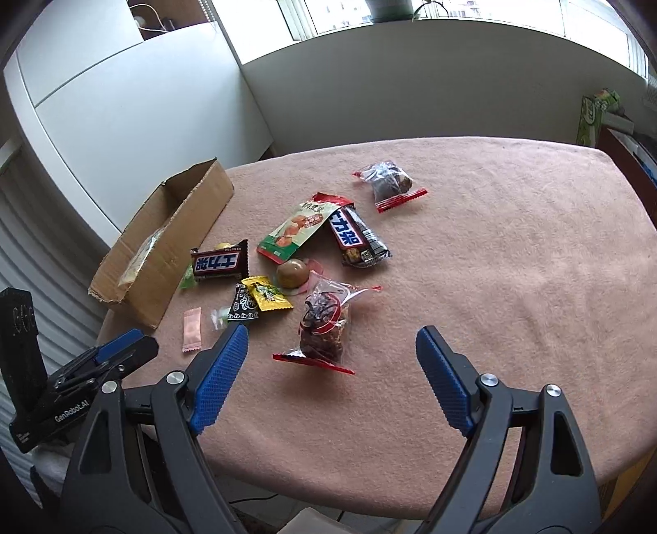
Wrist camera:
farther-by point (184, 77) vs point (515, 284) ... 10.9 in.
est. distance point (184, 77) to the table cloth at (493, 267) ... 28.5 in.
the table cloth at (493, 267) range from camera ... 6.7 in.
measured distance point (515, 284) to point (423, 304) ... 3.0 in.
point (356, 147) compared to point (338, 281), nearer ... Point (338, 281).
